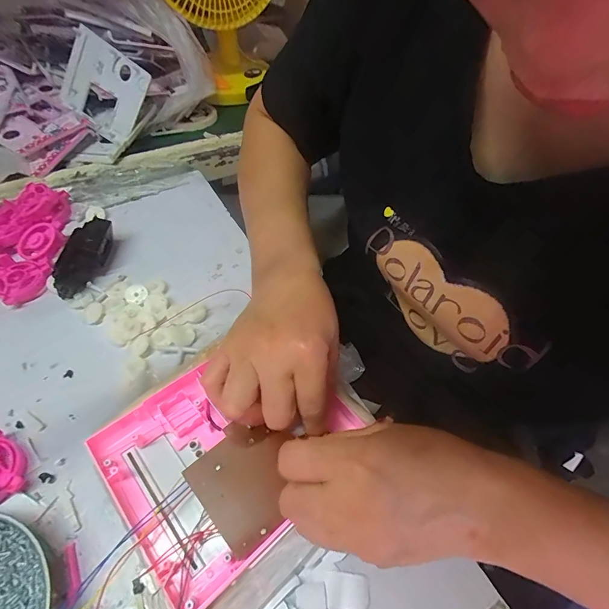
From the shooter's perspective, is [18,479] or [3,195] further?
[3,195]

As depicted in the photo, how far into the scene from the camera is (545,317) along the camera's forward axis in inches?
8.19

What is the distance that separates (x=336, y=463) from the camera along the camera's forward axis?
197mm

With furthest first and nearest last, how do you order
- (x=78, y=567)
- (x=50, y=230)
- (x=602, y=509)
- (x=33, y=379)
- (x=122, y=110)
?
(x=122, y=110)
(x=50, y=230)
(x=33, y=379)
(x=78, y=567)
(x=602, y=509)

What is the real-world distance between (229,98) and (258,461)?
0.684 m

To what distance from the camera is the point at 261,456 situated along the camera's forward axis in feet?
0.864

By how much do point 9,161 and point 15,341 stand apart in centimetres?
27.3

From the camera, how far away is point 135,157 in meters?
0.532

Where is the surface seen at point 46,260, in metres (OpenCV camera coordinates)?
(-0.286, -0.049, 0.403)

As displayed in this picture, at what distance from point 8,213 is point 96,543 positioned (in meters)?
0.381

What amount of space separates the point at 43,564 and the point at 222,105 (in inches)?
28.03

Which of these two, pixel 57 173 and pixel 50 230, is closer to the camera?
pixel 50 230

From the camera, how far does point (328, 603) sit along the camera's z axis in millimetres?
243

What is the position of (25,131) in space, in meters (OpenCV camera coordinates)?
(-0.383, -0.237, 0.498)

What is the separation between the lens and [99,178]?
0.493 m

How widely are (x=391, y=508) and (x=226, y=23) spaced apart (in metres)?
0.729

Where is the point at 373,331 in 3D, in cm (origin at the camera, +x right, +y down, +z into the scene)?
(8.5, 3.4, 44.9)

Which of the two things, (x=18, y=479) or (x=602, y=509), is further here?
(x=18, y=479)

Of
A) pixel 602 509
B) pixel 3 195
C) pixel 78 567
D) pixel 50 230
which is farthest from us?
pixel 3 195

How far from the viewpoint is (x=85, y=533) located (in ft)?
0.853

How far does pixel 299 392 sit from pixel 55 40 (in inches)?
28.83

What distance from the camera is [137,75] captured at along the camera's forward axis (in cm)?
52.2

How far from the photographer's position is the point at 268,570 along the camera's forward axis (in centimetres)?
22.8
